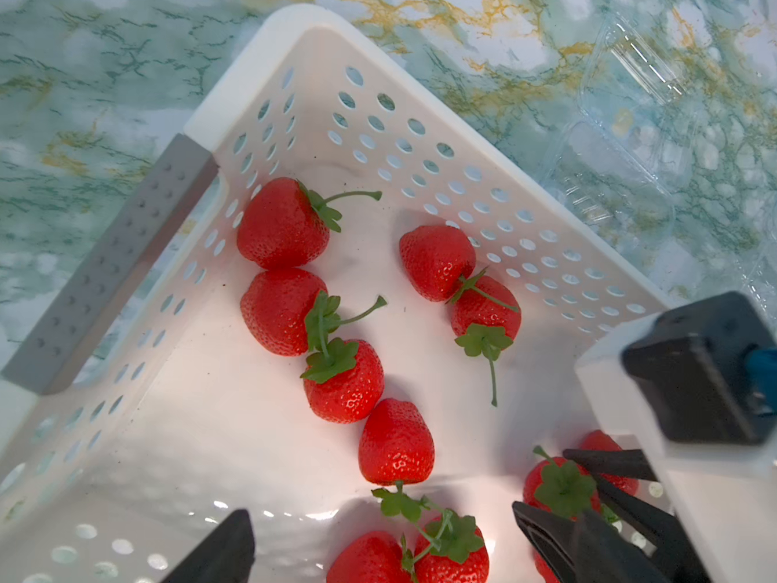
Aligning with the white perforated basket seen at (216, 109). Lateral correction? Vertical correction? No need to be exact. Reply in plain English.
Go 61 millimetres left and 86 millimetres up.
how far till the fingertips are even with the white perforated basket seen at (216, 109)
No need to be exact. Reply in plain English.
Around 78 millimetres to go.
